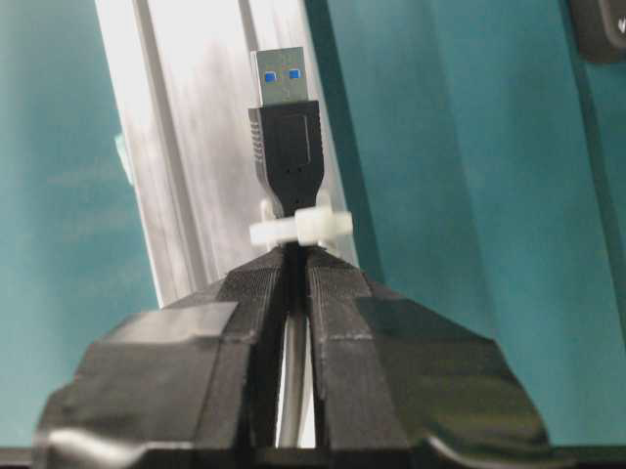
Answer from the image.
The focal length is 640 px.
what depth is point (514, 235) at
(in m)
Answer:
0.213 m
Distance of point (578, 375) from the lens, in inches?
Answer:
8.4 in
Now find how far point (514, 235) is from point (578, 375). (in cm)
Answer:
5.2 cm
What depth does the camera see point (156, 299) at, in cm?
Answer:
20.9 cm
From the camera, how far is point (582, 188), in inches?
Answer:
8.4 in
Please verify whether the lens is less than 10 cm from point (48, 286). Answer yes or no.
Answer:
no
